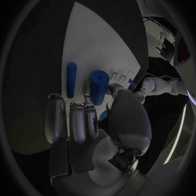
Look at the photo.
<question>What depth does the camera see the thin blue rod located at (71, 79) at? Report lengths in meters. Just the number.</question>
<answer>0.081</answer>
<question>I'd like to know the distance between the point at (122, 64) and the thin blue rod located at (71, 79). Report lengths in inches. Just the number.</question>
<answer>5.8</answer>
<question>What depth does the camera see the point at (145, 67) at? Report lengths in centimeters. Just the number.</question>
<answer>37.5</answer>
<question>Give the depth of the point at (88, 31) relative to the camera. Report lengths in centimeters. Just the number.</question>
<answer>6.1</answer>
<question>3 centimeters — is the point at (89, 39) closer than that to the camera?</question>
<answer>nope</answer>
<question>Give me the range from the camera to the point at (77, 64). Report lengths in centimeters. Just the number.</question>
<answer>8.5</answer>
